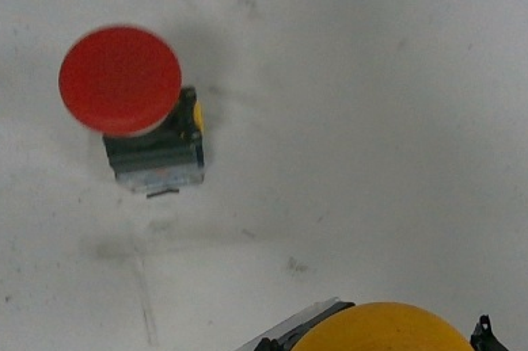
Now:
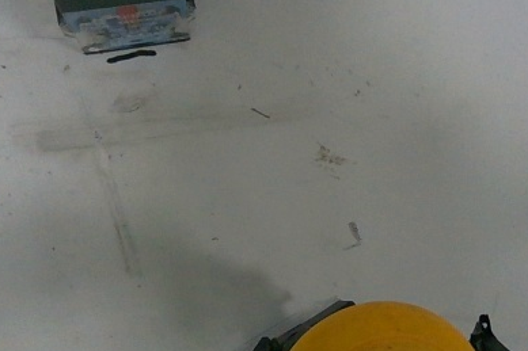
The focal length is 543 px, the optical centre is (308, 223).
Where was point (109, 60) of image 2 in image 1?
[147, 195]
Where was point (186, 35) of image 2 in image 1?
[200, 180]
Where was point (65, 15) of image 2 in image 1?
[118, 174]
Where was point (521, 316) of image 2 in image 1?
out of view
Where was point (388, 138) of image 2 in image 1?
[341, 253]
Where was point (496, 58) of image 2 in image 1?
[428, 193]
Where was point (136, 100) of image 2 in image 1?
[163, 224]
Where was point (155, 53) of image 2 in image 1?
[178, 191]
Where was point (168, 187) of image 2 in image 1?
[181, 285]
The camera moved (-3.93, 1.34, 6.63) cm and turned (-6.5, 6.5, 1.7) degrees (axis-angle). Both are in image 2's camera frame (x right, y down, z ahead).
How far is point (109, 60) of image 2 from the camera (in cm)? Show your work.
In image 1: (147, 195)
Lens distortion: small
Corrected for the turn = (147, 195) rotated by (6.5, -6.5, -1.7) degrees = (73, 136)
Parallax in y = 136 - 60 = 76 px
Pixels from centre = 136 - 223 = -87 px
Depth = (focal length * move down - pixels from centre * move ahead) / parallax = (543 * 1.34 - (-87) * 6.63) / 76 = (727.62 - (-576.81)) / 76 = 1304.43 / 76 = 17.2 cm
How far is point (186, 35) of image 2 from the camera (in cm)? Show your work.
In image 1: (200, 180)
Lens distortion: small
Corrected for the turn = (200, 180) rotated by (6.5, -6.5, -1.7) degrees = (130, 119)
Parallax in y = 119 - 35 = 84 px
Pixels from centre = 119 - 223 = -104 px
Depth = (focal length * move down - pixels from centre * move ahead) / parallax = (543 * 1.34 - (-104) * 6.63) / 84 = (727.62 - (-689.52)) / 84 = 1417.14 / 84 = 16.9 cm
